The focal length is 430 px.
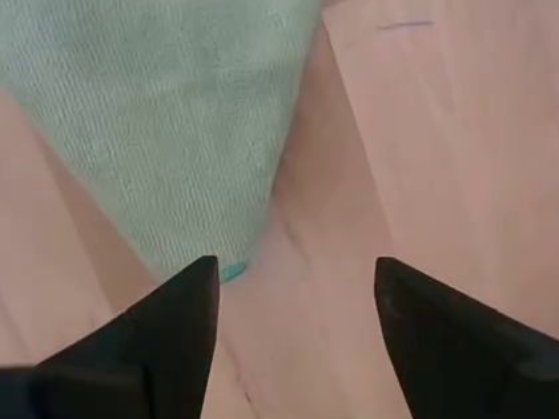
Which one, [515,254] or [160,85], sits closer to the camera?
[160,85]

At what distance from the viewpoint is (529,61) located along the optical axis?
7.76 inches

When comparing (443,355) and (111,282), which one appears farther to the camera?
(111,282)

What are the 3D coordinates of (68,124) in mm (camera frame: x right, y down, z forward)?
(-91, -37, 181)

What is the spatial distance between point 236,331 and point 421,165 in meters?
0.121

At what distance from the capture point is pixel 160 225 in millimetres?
191

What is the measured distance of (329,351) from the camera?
8.71 inches

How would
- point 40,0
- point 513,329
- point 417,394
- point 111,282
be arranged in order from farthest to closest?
point 111,282 > point 40,0 > point 417,394 > point 513,329

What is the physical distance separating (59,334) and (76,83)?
0.122 metres

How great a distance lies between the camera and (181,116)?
183mm

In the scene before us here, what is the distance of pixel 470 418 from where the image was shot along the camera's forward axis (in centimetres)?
7.6

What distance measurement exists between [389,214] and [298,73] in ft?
0.258

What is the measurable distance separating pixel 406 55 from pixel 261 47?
6.6cm

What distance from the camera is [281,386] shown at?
8.80 inches

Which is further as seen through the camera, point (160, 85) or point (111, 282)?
point (111, 282)

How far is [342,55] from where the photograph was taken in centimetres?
19.2

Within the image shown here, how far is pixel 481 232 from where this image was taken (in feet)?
0.698

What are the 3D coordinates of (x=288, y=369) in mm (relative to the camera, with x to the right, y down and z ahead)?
(4, 82, 222)

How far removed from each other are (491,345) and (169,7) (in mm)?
169

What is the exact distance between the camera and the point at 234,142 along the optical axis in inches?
7.33

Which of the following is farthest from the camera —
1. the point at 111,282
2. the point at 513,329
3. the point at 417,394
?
the point at 111,282

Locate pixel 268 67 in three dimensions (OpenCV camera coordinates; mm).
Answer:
(-5, -61, 182)

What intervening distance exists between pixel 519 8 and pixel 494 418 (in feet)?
0.616
